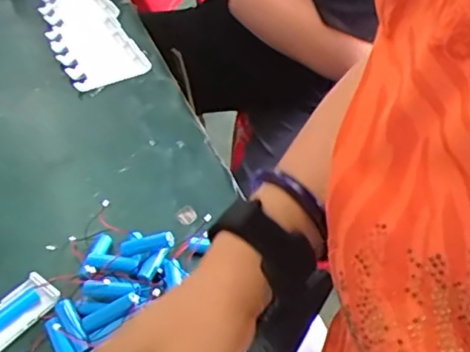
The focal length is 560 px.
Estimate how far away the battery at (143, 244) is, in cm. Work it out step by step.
Edges: (119, 250), (174, 238)
Actual size ≈ 5.1 cm
Size in pixels = √((174 − 119)² + (250 − 238)²) = 56 px
Distance from the camera = focal length × actual size ÷ size in pixels = 560 × 5.1 ÷ 56 = 51.0 cm
